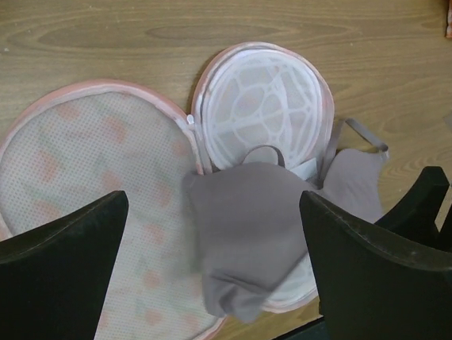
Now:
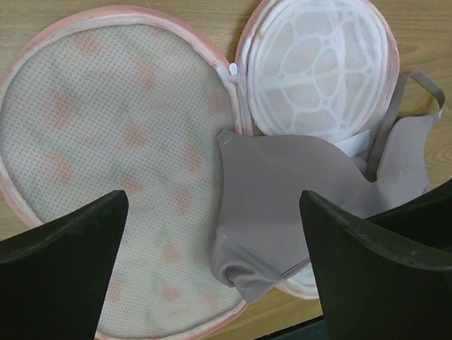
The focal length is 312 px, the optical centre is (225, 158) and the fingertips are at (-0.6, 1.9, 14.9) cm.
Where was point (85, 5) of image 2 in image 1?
[64, 82]
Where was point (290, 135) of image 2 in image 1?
[250, 163]
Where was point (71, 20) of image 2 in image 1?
[54, 95]
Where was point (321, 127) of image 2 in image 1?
[272, 159]
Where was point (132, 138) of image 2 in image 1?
[109, 183]
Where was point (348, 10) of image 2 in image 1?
[283, 64]
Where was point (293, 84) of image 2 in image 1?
[244, 126]
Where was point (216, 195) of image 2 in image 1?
[187, 225]
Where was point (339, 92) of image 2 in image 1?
[285, 128]
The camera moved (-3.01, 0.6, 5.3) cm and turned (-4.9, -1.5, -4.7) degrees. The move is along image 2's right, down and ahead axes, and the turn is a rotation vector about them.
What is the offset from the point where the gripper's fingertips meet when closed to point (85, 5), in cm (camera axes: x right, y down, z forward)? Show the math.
Match in image 1: (64, 82)
Lens distortion: small
With the camera's turn undone = (64, 82) rotated by (4.9, 1.5, 4.7) degrees = (78, 41)
Parallax in y = 41 - 5 = 36 px
Pixels from centre = 41 - 158 = -117 px
Depth = (focal length * move down - pixels from centre * move ahead) / parallax = (312 * 0.6 - (-117) * 5.3) / 36 = (187.2 - (-620.1)) / 36 = 807.3 / 36 = 22.4 cm
Right of the camera ~ -10.2 cm
Down from the camera ~ -11.1 cm
Offset = (right, down, depth) - fingertips = (-10.2, -11.1, 22.4) - (-0.6, 1.9, 14.9) = (-9.6, -13.0, 7.5) cm
Between the fingers? no
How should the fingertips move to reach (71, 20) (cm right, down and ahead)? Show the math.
Match in image 1: (54, 95)
Lens distortion: small
With the camera's turn undone = (54, 95) rotated by (4.9, 1.5, 4.7) degrees = (68, 54)
Parallax in y = 54 - 20 = 34 px
Pixels from centre = 54 - 158 = -104 px
Depth = (focal length * move down - pixels from centre * move ahead) / parallax = (312 * 0.6 - (-104) * 5.3) / 34 = (187.2 - (-551.2)) / 34 = 738.4 / 34 = 21.7 cm
Right of the camera ~ -10.9 cm
Down from the camera ~ -9.8 cm
Offset = (right, down, depth) - fingertips = (-10.9, -9.8, 21.7) - (-0.6, 1.9, 14.9) = (-10.3, -11.7, 6.8) cm
Between the fingers? no
